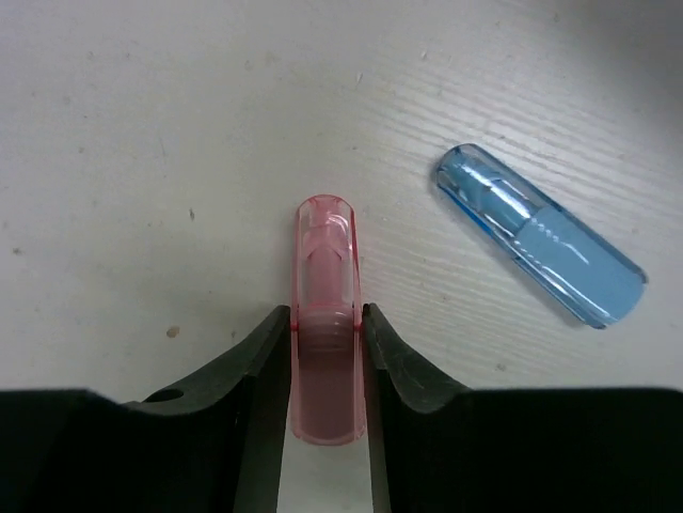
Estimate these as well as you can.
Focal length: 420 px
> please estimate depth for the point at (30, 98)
160 millimetres
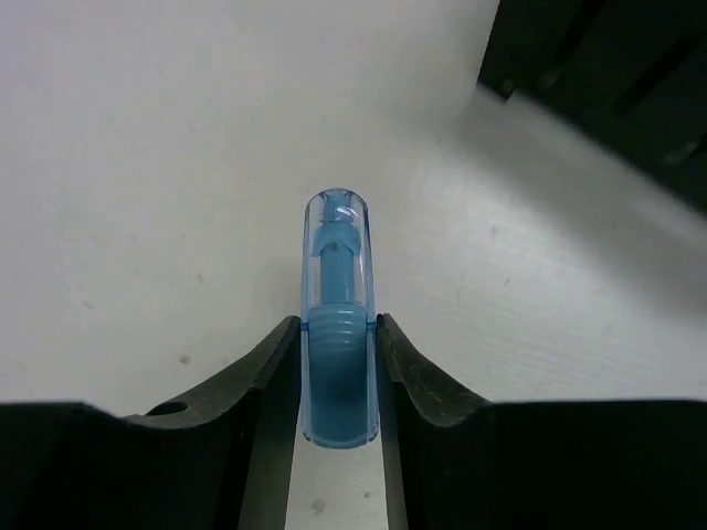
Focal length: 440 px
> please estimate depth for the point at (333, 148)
243 millimetres
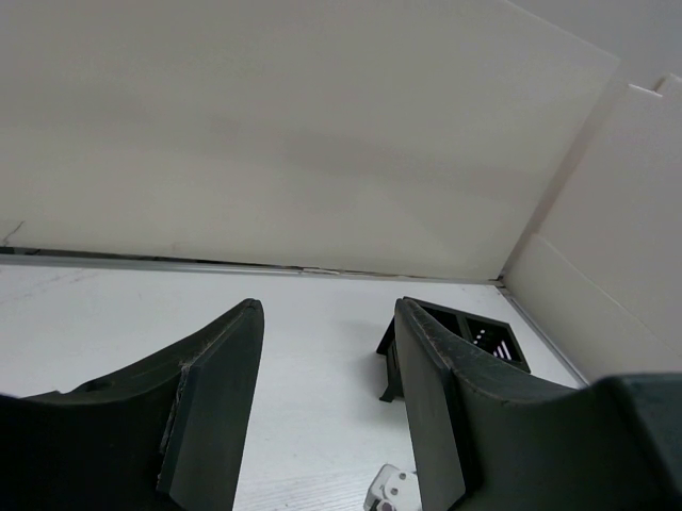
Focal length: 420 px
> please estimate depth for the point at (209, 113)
631 millimetres
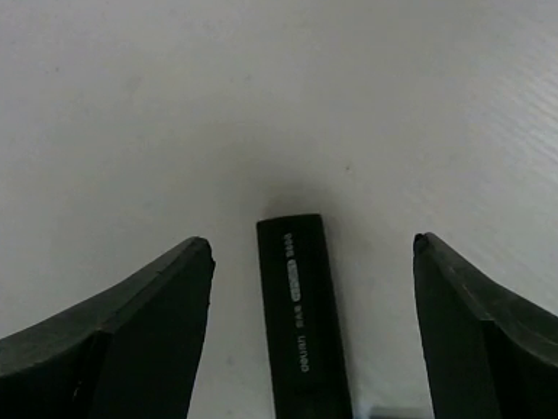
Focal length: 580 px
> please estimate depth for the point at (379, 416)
209 millimetres
